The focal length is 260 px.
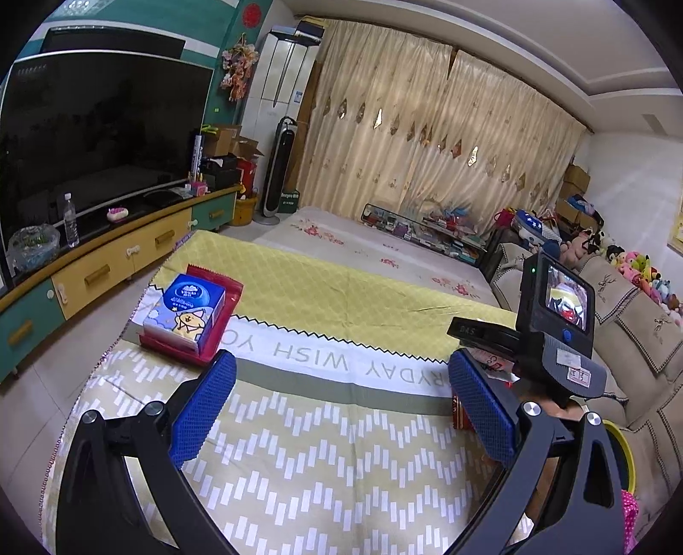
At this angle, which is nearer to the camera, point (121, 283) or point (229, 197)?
point (121, 283)

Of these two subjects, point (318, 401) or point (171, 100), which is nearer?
point (318, 401)

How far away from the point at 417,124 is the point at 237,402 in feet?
9.30

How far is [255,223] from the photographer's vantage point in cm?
218.7

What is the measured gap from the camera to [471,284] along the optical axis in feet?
6.38

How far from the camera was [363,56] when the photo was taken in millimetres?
1949

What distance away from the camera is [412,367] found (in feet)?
0.84

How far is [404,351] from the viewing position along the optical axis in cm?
27.2

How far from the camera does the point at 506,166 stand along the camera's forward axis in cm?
216.9

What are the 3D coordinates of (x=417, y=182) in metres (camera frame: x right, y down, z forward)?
(0.847, -1.071, 2.592)

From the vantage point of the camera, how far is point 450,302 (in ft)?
1.16

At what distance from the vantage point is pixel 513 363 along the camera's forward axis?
167 mm

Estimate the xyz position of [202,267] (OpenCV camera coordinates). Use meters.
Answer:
(-0.151, -0.016, 0.264)

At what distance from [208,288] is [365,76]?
2820 millimetres

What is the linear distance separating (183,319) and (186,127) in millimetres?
1805

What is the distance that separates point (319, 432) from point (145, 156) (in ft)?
5.70

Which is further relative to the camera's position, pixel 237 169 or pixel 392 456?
pixel 237 169
